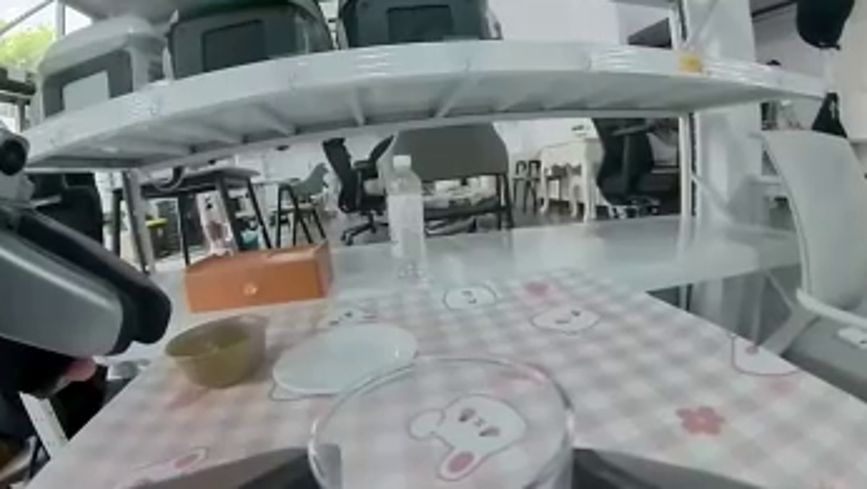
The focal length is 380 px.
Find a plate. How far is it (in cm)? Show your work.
Pixel: (334, 359)
Edge pixels: (279, 384), (404, 331)
Size in pixels = √((404 − 279)² + (384 − 331)²) = 136 px
True size ≈ 15.5 cm
Distance from the camera = focal length × true size / size in pixels = 380 × 15.5 / 136 = 43.3 cm
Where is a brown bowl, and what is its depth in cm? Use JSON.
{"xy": [224, 352], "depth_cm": 33.5}
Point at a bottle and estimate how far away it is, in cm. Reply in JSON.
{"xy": [407, 219], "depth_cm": 63.9}
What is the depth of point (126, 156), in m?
0.840
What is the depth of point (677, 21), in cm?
118.1
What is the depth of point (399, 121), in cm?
108.1
